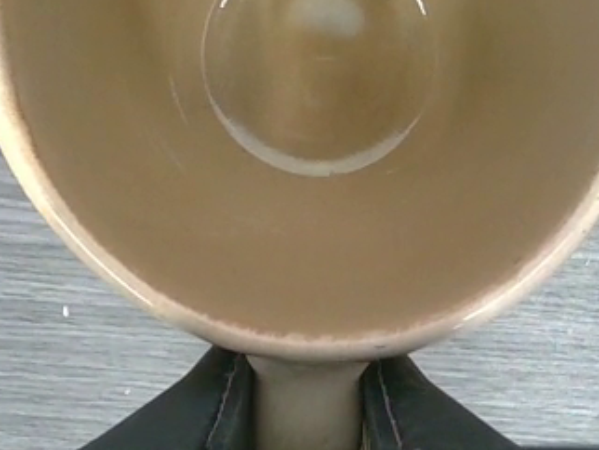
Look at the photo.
Question: Distance from camera: which is greater, the tan cup @ (315, 52) or the spot at pixel (114, 108)?
A. the spot at pixel (114, 108)
B. the tan cup @ (315, 52)
Answer: B. the tan cup @ (315, 52)

Question: how far is it the tan cup @ (315, 52) to the spot at pixel (471, 79)
A. 3.6 centimeters
B. 2.3 centimeters
C. 1.5 centimeters
Answer: A. 3.6 centimeters

Question: Tell me the distance from the viewpoint to the spot at pixel (255, 103).
A. 15.6 centimeters
B. 32.0 centimeters
Answer: A. 15.6 centimeters

Question: How far is the spot at pixel (292, 380) from me, looking through this camera?
A. 20.3 centimeters
B. 38.7 centimeters
C. 10.7 centimeters
Answer: C. 10.7 centimeters

Question: Which is nearer to us in this shot, the spot at pixel (216, 317) or the spot at pixel (471, 79)?
A. the spot at pixel (216, 317)
B. the spot at pixel (471, 79)
Answer: A. the spot at pixel (216, 317)

Question: So which is further, the spot at pixel (423, 324) or the spot at pixel (415, 54)?
A. the spot at pixel (415, 54)
B. the spot at pixel (423, 324)
Answer: A. the spot at pixel (415, 54)

